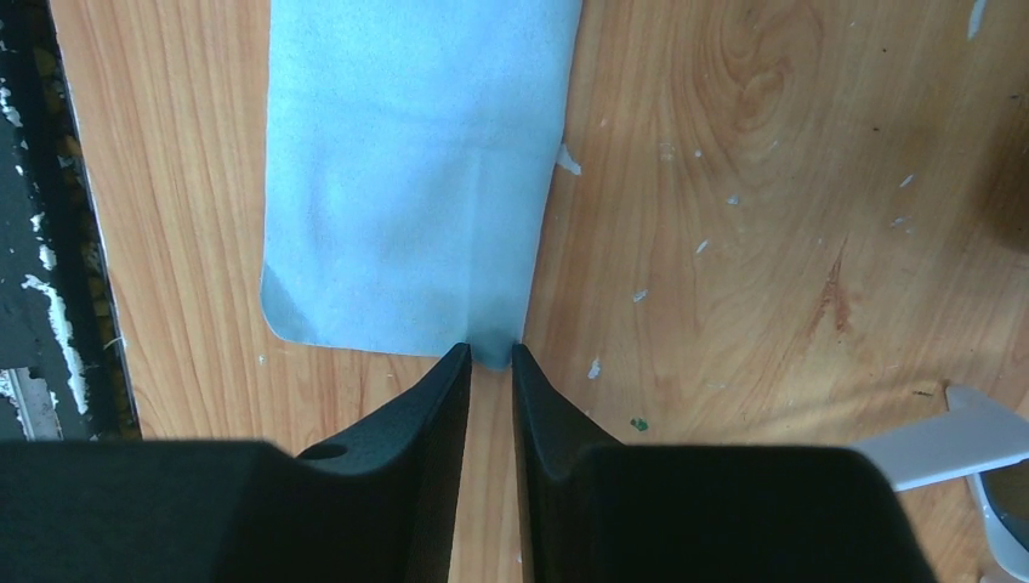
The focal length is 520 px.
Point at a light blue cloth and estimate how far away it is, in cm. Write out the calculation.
Location: (419, 85)
Opposite edges: (266, 173), (548, 184)
Size in the image = sqrt((548 - 266)^2 + (184 - 173)^2) = 282 px
Actual size: about 7.1 cm
Depth = focal length * actual size / size in the image = 520 * 7.1 / 282 = 13.1 cm
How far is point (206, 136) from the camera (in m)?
0.128
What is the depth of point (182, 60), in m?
0.121
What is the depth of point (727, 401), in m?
0.160
